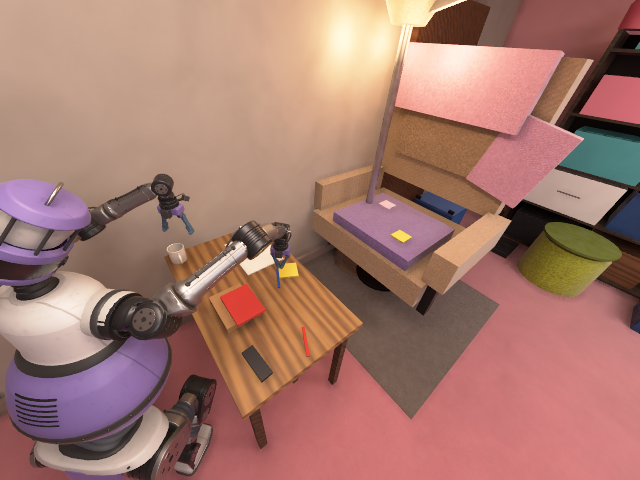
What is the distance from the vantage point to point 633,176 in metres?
2.00

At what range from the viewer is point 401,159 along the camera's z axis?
6.794 ft

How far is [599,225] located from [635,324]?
87.2cm

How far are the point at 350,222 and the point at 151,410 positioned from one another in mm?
1397

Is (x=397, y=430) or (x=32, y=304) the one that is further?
(x=397, y=430)

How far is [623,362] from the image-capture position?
1.74 metres

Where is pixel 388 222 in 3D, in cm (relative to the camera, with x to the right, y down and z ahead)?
(49.2, -12.6, 176.9)

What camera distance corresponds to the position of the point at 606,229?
222.5 cm

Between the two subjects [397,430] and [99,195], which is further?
[397,430]

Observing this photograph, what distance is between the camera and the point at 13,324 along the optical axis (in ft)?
1.84

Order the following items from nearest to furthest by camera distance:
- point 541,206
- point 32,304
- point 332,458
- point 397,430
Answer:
1. point 32,304
2. point 332,458
3. point 397,430
4. point 541,206

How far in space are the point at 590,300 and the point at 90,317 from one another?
3.37 m

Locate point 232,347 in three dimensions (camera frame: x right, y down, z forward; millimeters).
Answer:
(-348, 427, 979)

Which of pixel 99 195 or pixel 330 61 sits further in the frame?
pixel 330 61

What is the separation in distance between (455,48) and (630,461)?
8.064ft

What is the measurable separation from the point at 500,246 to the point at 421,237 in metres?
1.60

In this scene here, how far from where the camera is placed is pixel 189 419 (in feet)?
3.22

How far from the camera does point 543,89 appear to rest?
4.200ft

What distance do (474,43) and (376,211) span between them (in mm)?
1774

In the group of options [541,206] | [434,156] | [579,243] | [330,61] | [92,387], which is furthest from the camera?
[541,206]

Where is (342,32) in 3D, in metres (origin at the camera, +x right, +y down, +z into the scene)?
(0.130, -1.198, 1.421)

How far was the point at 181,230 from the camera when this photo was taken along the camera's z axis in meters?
1.42

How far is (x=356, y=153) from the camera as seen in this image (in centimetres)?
203.7
